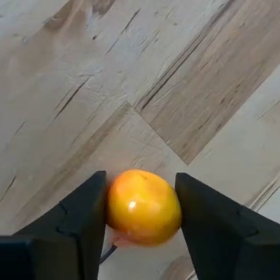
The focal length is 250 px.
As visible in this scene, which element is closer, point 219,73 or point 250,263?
point 250,263

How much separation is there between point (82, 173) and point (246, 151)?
0.085 m

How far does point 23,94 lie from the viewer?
9.6cm

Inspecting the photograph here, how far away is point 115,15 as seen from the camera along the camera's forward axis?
0.340 ft

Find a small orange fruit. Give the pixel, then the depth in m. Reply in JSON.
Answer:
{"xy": [144, 206], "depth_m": 0.086}

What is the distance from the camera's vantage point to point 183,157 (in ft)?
0.403

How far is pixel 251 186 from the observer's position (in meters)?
0.138

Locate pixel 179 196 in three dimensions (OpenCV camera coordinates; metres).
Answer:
(0.014, 0.021, 0.096)

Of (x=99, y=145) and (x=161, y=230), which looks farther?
(x=99, y=145)

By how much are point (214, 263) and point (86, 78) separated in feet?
0.263

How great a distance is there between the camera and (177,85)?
0.117 meters

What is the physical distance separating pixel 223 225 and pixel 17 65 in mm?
90

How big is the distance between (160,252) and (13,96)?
0.325ft

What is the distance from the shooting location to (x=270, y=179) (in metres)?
0.142

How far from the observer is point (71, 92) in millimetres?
102

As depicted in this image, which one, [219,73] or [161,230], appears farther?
[219,73]

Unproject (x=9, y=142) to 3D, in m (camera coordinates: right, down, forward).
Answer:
(-0.052, 0.001, 0.096)

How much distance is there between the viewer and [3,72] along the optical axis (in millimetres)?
93
